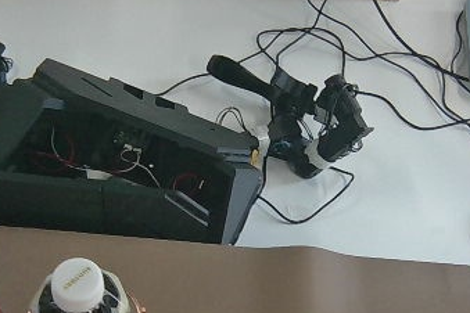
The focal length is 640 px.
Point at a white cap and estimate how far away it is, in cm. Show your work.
Position in the image: (76, 279)
Endpoints: (51, 285), (103, 285)
Span in pixels = 103 − 51 = 52 px
Actual span ≈ 3.0 cm
Depth = focal length × actual span ÷ span in pixels = 640 × 3.0 ÷ 52 = 36.9 cm
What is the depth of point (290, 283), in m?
0.641
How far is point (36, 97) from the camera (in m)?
0.615
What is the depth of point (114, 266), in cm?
62.7
